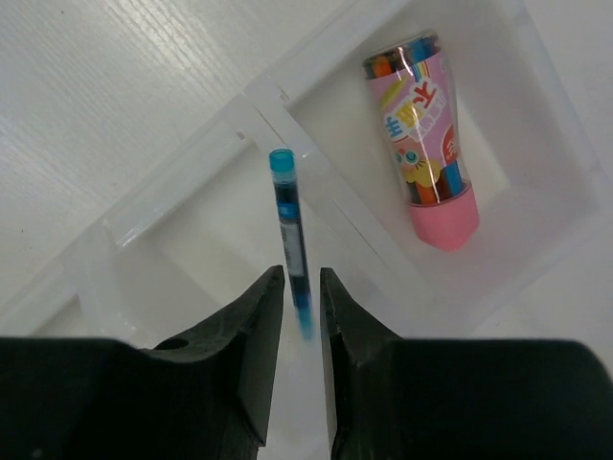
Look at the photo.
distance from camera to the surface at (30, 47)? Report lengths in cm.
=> 20.5 centimetres
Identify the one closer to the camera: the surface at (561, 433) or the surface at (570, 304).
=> the surface at (561, 433)
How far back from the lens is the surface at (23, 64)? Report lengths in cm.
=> 20.7 centimetres
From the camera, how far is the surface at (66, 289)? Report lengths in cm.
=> 20.6 centimetres
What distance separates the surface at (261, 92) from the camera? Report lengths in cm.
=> 19.4 centimetres
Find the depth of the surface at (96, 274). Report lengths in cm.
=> 19.1 centimetres
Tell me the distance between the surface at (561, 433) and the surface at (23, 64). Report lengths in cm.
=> 27.6 centimetres
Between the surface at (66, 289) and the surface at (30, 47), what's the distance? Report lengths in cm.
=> 13.5 centimetres
